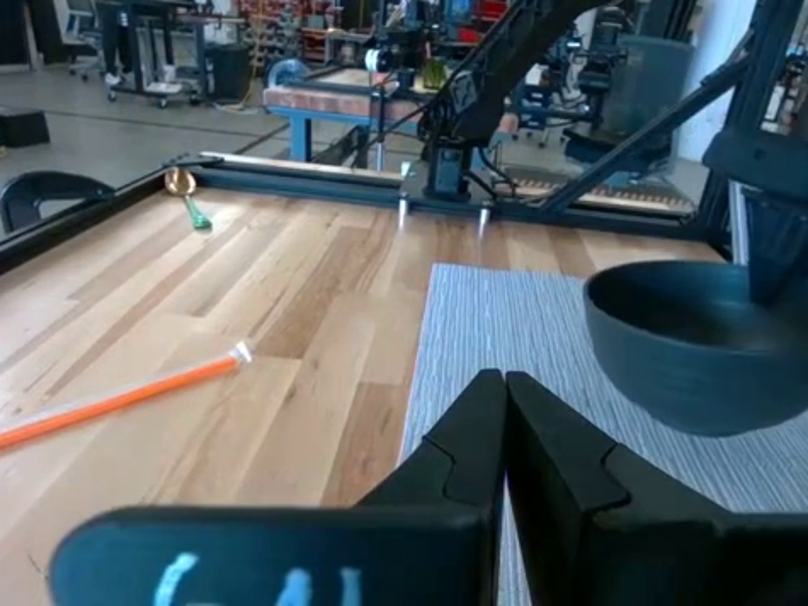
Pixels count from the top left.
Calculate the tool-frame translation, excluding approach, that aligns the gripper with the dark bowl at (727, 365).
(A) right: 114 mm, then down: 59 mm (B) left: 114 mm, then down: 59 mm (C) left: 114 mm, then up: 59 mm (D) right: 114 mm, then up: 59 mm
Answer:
(A)
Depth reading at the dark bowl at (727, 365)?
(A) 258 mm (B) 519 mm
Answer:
(A)
